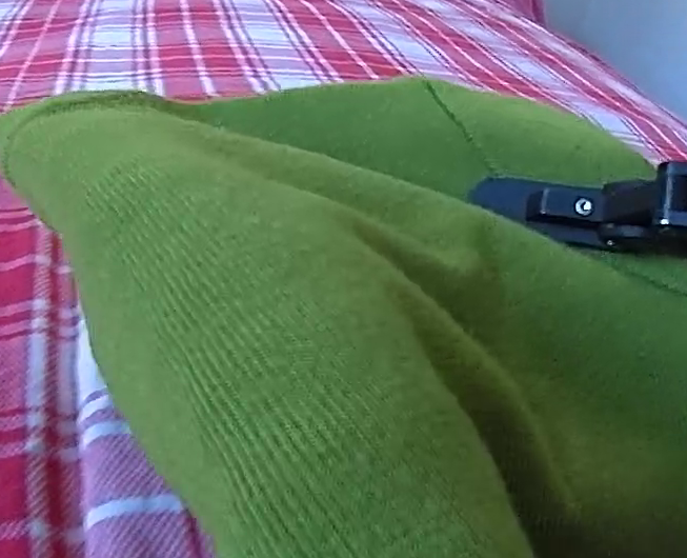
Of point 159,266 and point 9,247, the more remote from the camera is point 9,247.
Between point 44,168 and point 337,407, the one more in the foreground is point 337,407.
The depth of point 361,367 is 9.7cm.
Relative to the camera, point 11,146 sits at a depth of 16.7cm.
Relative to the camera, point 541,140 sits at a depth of 20.4cm.
